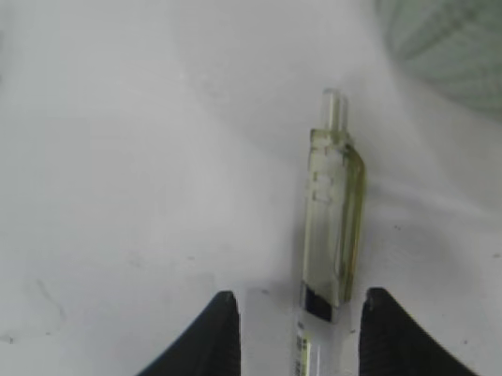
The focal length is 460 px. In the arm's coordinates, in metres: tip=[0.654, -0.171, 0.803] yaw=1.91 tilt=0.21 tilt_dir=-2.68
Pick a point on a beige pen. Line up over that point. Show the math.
Beige pen: at (328, 281)
Where the gripper would land: (296, 292)
Offset right in the image ~ 0.009 m
Offset up in the image ~ 0.004 m
Image right, in the arm's axes = (cos(yaw), sin(yaw)) = (cos(1.91), sin(1.91)) = (-0.333, 0.943)
Image up, in the arm's axes = (-sin(yaw), cos(yaw)) = (-0.943, -0.333)
Move = offset right * image right + offset up * image up = 0.009 * (-0.333, 0.943) + 0.004 * (-0.943, -0.333) = (-0.007, 0.007) m
Goal = tip + move = (0.654, -0.171) + (-0.007, 0.007) = (0.647, -0.164) m
Length of the move = sqrt((-0.007)**2 + 0.007**2) = 0.010 m
Already lined up (within 0.02 m)? 0.010 < 0.02, so yes
